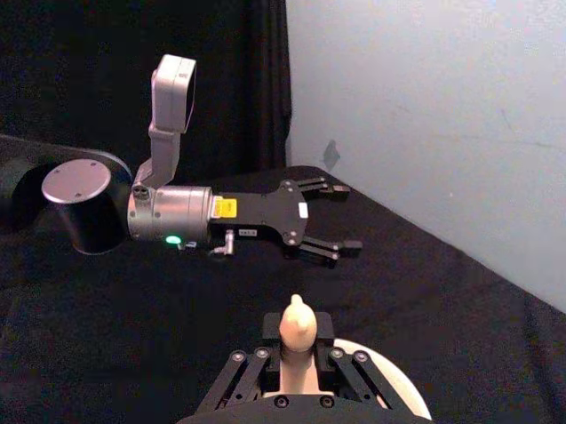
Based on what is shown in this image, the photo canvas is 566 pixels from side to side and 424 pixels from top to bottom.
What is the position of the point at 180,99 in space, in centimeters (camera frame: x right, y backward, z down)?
(-6.8, -23.3, -7.6)

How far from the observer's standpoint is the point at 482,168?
0.472 metres

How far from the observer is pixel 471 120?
473 millimetres

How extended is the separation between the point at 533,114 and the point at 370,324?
305 mm

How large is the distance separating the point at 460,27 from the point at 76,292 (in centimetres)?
60.6

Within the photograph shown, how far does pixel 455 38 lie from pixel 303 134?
47.4 cm

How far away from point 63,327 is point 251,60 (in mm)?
746

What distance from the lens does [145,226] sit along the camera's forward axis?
1.058ft

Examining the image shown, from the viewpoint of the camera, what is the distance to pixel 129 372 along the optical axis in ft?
1.100

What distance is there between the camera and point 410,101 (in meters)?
0.564

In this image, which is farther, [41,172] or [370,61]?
[370,61]

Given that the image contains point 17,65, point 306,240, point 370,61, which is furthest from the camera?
point 17,65

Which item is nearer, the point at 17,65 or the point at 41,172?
the point at 41,172

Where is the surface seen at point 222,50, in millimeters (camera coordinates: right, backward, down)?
(-150, -863, -401)

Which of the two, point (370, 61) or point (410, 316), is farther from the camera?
point (370, 61)

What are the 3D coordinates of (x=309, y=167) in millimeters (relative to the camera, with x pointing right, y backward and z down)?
(65, -863, -109)

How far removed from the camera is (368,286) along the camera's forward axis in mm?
460

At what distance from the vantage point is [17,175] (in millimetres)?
321

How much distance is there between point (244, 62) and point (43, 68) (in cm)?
44.8

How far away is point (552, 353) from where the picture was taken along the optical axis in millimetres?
355

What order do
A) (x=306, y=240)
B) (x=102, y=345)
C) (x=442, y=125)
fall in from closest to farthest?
(x=306, y=240) < (x=102, y=345) < (x=442, y=125)

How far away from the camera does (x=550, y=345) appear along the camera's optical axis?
0.364m

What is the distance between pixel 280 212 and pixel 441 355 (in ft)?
0.729
